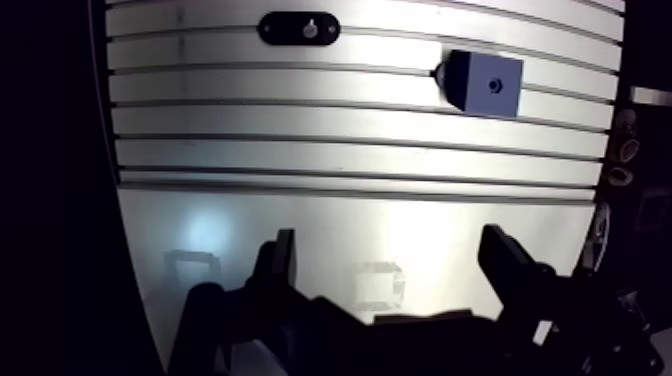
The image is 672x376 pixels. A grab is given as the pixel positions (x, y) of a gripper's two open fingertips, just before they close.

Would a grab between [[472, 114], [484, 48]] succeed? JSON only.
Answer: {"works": true}

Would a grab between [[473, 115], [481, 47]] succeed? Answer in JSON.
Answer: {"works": true}

